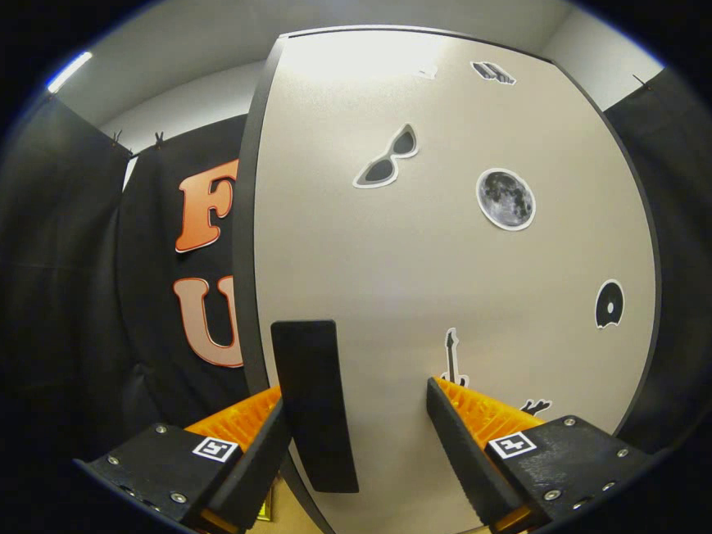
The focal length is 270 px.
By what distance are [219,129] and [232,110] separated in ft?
0.44

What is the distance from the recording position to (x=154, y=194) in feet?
2.25

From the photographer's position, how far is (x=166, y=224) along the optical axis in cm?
66.8

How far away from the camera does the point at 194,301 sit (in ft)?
2.09

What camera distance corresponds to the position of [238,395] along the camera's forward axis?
608 mm

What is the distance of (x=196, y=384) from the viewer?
2.026ft

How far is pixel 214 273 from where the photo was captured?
0.64 meters

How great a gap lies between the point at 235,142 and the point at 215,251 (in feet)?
1.30

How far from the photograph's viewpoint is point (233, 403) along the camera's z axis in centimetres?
60.8

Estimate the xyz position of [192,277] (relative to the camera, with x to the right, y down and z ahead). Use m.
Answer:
(-0.453, 0.030, 0.643)

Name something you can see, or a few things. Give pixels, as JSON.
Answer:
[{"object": "black upright handle", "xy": [314, 400]}, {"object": "shoe cabinet door", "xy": [449, 278]}, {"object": "moon", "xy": [505, 199]}]

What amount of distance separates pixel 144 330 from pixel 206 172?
0.59 metres

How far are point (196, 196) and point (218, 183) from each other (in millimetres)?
85

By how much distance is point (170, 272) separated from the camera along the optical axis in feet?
2.13

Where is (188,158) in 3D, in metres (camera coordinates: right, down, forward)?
(-0.564, -0.416, 0.698)
